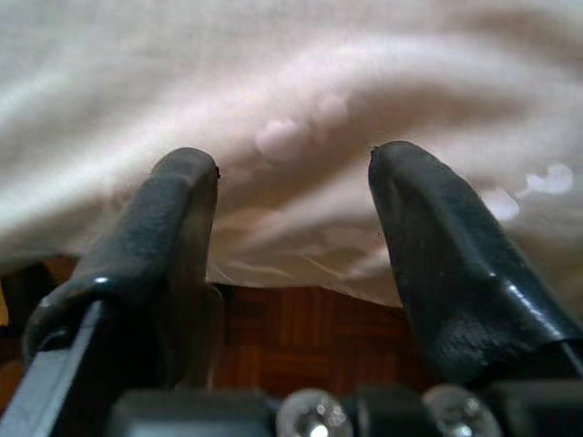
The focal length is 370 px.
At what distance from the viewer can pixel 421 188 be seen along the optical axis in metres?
0.070

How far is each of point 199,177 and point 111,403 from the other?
44 mm

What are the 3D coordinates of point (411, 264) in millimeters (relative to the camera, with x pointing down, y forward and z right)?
(10, 74, 25)

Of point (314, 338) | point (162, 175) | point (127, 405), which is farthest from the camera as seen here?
point (314, 338)

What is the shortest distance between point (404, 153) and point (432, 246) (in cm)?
2.8

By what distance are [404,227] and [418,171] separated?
1.2 cm

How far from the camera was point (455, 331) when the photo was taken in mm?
61

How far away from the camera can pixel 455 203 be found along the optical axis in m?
0.065

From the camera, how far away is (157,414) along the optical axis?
48mm

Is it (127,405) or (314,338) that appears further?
(314,338)

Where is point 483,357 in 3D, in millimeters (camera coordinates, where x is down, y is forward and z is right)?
(23, 58, 31)

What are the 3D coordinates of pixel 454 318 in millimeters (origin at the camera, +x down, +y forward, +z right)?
(17, 61, 28)

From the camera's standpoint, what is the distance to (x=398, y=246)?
0.081m

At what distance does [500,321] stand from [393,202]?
0.034 metres

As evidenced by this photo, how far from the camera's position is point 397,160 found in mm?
82

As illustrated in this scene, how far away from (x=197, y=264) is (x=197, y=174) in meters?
0.019

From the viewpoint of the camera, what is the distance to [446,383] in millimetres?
65

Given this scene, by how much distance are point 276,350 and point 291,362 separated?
4.6 centimetres

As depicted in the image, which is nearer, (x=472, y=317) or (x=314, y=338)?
(x=472, y=317)

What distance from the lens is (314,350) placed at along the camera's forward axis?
34.39 inches

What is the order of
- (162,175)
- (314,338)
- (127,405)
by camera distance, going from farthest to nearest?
1. (314,338)
2. (162,175)
3. (127,405)

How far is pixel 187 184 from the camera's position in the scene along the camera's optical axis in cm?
7.1

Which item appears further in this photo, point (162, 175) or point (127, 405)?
point (162, 175)
